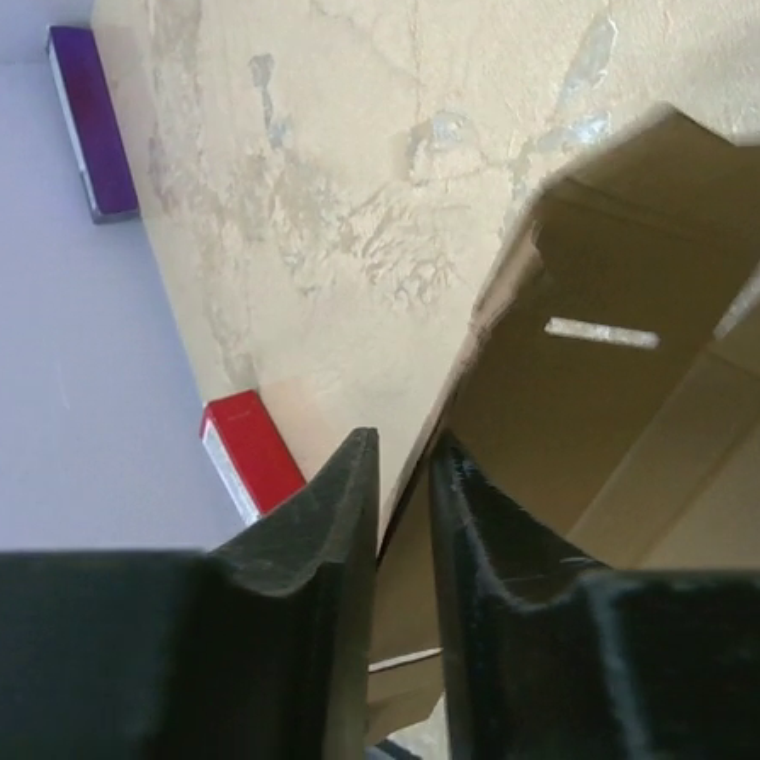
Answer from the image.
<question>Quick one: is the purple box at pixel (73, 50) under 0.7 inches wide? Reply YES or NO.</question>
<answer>NO.</answer>
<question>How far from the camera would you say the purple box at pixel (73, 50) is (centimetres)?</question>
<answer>65.7 centimetres.</answer>
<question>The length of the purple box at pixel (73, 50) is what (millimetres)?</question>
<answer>195 millimetres.</answer>
